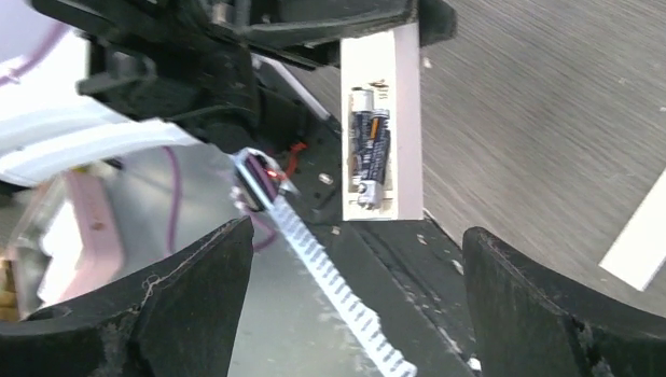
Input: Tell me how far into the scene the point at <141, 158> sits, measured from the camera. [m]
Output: 0.706 m.
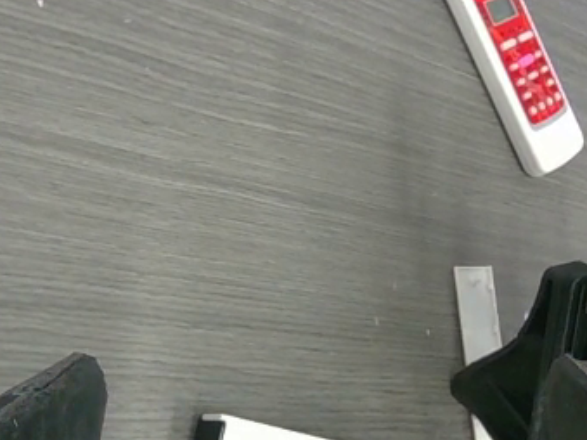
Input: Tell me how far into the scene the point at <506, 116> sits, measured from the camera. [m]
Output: 0.456 m.
